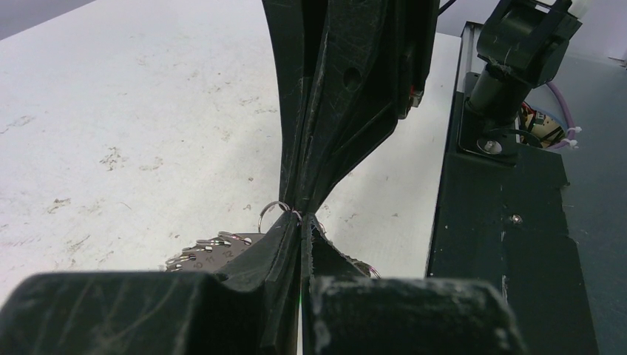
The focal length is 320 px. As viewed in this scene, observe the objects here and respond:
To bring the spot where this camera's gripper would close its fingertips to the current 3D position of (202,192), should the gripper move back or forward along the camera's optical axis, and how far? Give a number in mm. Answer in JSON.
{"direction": "forward", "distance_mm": 181}

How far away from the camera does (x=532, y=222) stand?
12.83 inches

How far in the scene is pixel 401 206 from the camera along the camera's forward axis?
1.091ft

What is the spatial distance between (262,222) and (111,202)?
153 mm

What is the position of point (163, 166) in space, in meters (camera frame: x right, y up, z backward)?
(-0.163, 0.017, -0.351)

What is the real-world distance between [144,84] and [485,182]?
0.464m

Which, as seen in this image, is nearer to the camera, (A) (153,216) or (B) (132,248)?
(B) (132,248)

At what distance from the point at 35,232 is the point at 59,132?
0.146 metres

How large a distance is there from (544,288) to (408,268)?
120 millimetres

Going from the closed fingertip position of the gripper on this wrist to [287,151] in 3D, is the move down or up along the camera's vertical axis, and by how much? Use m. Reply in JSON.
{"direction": "up", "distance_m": 0.032}

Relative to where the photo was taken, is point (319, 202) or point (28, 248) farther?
point (28, 248)

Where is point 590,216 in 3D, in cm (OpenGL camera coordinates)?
(29.7, -3.7, -33.7)

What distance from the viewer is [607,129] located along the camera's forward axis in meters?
0.440

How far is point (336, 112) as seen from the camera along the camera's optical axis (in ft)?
0.457

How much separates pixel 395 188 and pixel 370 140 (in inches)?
7.40

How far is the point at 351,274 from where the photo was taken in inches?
3.00

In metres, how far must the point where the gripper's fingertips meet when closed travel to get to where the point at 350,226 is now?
0.171

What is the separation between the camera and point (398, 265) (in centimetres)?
28.8

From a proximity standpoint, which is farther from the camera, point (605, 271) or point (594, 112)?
point (594, 112)

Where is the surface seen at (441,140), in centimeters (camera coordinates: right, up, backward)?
(16.6, 5.3, -40.7)

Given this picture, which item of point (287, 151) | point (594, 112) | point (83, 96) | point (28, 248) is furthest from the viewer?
point (594, 112)

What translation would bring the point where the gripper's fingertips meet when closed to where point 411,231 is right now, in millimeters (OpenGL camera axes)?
(103, -32, -164)

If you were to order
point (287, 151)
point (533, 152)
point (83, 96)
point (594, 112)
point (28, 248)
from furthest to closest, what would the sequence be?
point (594, 112) → point (83, 96) → point (533, 152) → point (28, 248) → point (287, 151)

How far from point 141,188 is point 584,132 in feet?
1.851

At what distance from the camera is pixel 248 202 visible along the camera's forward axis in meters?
0.325

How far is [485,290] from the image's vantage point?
32 mm

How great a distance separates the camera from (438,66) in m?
0.530
